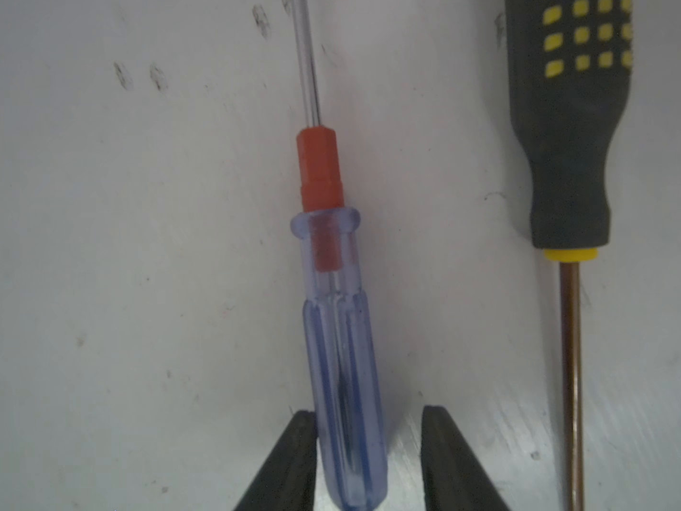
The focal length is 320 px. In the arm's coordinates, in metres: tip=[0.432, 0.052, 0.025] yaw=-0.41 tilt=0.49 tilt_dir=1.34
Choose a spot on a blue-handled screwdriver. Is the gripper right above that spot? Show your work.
Blue-handled screwdriver: pixel (338, 359)
Going straight down, the gripper lands at: (364, 421)
Gap right in the image ≈ -0.007 m
Gap up in the image ≈ 0.019 m
Image right, in the arm's axes = (cos(yaw), sin(yaw)) = (cos(-0.41), sin(-0.41)) = (0.917, -0.399)
Image up, in the arm's axes = (-sin(yaw), cos(yaw)) = (0.399, 0.917)
Move = gap right × image right + gap up × image up = -0.007 × (0.917, -0.399) + 0.019 × (0.399, 0.917) = (0.001, 0.020) m
Goal = tip + move = (0.432, 0.052) + (0.001, 0.020) = (0.433, 0.072) m
Distance to move = √(0.001² + 0.020²) = 0.02002 m
Lined up (within 0.02 m)? 0.02002 ≥ 0.02, so no
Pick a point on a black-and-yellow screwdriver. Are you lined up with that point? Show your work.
Black-and-yellow screwdriver: pixel (570, 136)
Going straight down, the gripper lands at: (364, 421)
Gap right in the image ≈ 0.051 m
Gap up in the image ≈ 0.075 m
Image right, in the arm's axes = (cos(yaw), sin(yaw)) = (cos(-0.41), sin(-0.41)) = (0.917, -0.399)
Image up, in the arm's axes = (-sin(yaw), cos(yaw)) = (0.399, 0.917)
Move = gap right × image right + gap up × image up = 0.051 × (0.917, -0.399) + 0.075 × (0.399, 0.917) = (0.077, 0.048) m
Goal = tip + move = (0.432, 0.052) + (0.077, 0.048) = (0.509, 0.100) m
Distance to move = √(0.077² + 0.048²) = 0.091 m
Lined up (within 0.02 m)? 0.091 ≥ 0.02, so no
